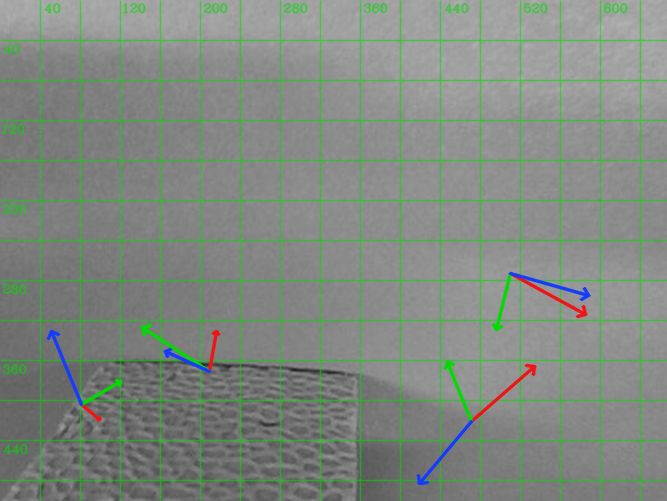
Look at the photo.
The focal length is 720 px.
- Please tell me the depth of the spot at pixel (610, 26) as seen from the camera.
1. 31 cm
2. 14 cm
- 2
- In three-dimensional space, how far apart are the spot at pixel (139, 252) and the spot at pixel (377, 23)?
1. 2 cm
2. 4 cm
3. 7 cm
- 3
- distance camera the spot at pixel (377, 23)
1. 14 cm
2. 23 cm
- 1
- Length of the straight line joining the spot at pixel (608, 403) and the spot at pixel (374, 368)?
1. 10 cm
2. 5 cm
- 2
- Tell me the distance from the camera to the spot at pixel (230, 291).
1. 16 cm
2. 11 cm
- 1
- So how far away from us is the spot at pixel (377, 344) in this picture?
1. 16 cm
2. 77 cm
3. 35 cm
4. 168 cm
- 1
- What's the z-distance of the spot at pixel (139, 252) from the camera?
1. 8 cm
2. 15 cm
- 2
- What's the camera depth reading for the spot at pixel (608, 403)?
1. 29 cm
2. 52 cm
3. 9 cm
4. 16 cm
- 4
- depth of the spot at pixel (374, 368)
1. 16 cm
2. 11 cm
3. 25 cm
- 1
